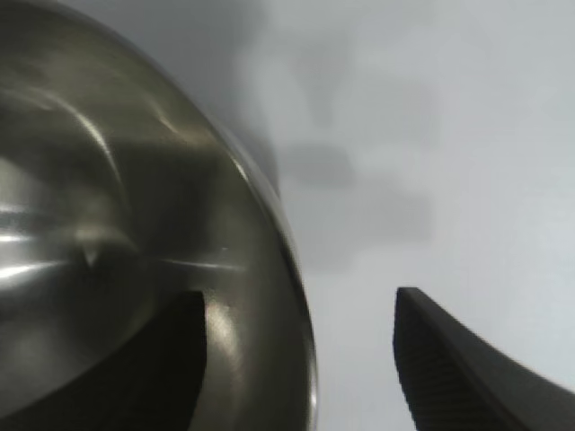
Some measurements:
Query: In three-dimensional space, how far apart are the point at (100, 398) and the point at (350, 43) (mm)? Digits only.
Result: 170
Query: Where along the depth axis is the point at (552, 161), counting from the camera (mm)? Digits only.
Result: 187
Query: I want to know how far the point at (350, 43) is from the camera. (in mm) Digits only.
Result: 199
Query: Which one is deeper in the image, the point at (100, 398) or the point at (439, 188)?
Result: point at (439, 188)
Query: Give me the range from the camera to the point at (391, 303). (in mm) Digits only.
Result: 206
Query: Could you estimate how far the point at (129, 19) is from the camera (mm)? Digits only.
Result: 216
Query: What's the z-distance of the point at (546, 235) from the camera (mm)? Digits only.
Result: 190
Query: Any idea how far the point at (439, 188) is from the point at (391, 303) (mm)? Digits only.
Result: 55
